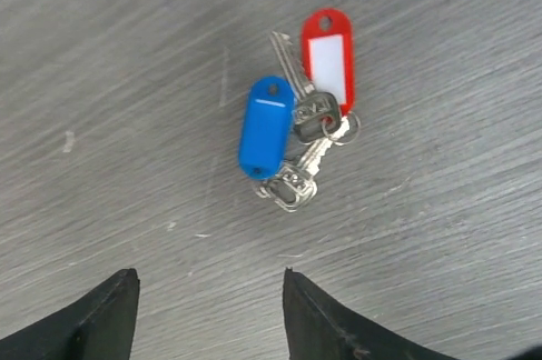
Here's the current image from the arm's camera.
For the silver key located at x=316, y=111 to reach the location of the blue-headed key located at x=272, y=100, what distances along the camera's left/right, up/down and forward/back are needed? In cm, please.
2.0 cm to the left, 0.6 cm up, 0.2 cm forward
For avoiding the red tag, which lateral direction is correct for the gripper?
left
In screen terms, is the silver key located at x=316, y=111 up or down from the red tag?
down
